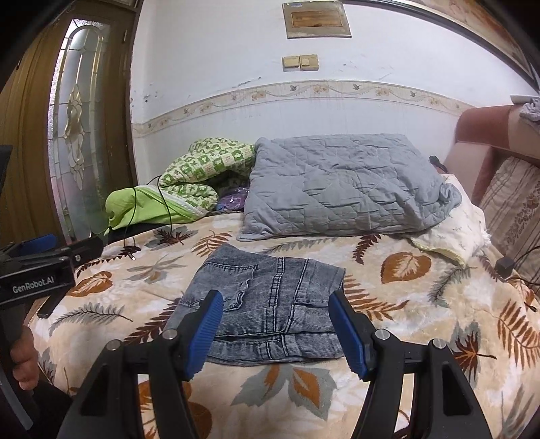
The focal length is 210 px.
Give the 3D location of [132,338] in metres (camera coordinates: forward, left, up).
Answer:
(0.240, 0.220, -0.155)

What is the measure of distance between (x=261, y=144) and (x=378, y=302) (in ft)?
2.05

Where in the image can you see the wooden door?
(30, 135)

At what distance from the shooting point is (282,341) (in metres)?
0.21

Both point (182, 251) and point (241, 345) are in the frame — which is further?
point (182, 251)

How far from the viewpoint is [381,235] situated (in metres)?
0.51

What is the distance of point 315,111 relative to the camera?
0.82m

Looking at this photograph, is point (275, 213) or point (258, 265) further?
point (275, 213)

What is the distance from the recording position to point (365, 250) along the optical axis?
1.536 feet

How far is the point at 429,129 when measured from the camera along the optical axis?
70.3cm

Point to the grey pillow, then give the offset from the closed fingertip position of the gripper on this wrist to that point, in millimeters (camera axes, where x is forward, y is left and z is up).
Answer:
(344, 182), offset (387, -187, 186)

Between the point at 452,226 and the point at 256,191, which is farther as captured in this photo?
the point at 256,191

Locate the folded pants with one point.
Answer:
(270, 304)

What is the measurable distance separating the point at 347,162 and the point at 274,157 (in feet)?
0.77

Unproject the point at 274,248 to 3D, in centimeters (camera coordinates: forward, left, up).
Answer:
(51.6, -0.1, -2.5)

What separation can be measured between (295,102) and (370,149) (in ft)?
1.57

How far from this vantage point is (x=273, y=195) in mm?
561

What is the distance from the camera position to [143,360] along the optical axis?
0.06 meters

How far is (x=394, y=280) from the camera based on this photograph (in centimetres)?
35.2

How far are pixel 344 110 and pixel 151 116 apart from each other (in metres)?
1.12
